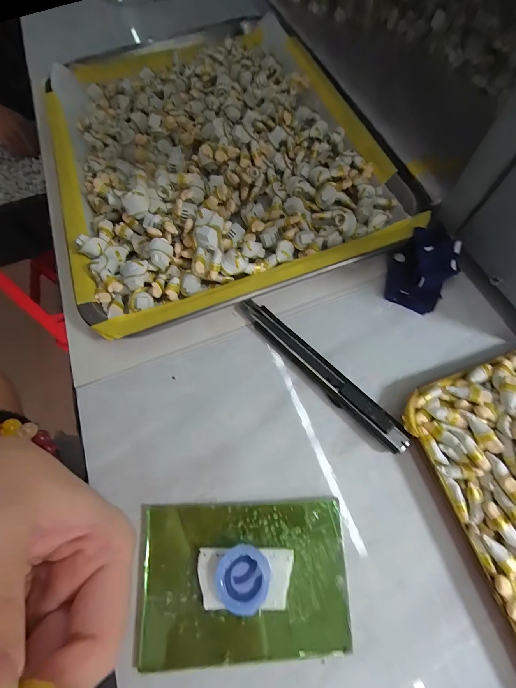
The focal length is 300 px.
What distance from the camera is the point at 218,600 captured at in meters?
0.146

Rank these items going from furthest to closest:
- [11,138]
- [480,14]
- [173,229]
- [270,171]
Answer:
[11,138] → [480,14] → [270,171] → [173,229]

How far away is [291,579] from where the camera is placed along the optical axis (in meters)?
0.150

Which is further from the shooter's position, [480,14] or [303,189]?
[480,14]

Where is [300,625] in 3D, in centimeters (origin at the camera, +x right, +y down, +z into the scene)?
(2.1, 13.5, 14.3)

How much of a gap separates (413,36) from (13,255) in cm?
68.7

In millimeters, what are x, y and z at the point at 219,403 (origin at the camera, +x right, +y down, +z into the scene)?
(-25, 38, 191)

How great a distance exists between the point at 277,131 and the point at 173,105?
0.103 metres

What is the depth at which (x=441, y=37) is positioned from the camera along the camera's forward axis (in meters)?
0.294

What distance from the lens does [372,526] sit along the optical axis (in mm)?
161

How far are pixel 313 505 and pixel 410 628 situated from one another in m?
0.068

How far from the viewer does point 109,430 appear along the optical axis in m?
0.184

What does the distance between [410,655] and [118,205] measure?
31.5 centimetres

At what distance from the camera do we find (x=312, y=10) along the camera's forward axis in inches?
13.05

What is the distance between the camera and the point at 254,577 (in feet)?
0.488

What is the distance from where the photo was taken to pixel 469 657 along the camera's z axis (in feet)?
0.455

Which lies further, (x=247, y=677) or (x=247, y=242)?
(x=247, y=242)

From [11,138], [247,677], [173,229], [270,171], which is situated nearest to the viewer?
[247,677]

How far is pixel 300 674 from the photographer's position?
0.140 meters

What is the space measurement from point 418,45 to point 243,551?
1.541 ft

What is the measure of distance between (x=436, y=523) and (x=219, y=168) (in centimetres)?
27.6

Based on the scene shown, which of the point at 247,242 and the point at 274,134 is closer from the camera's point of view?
the point at 247,242

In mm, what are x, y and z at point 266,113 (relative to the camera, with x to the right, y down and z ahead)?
(8, -214, 275)
